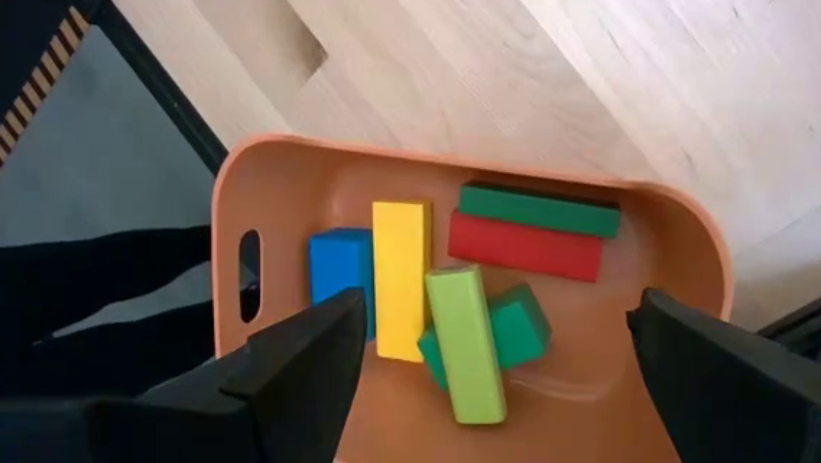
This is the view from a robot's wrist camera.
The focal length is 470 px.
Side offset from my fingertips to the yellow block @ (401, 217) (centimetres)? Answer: left 4.2
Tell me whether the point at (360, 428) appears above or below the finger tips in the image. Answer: below
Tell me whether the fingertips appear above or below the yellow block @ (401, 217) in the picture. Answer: below
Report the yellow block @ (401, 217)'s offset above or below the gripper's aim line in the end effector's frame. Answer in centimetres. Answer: down 2.7
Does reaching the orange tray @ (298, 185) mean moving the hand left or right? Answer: left
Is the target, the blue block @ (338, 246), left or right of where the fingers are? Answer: left
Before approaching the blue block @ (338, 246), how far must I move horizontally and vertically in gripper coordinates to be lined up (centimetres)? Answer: left 7.4, then down 4.2
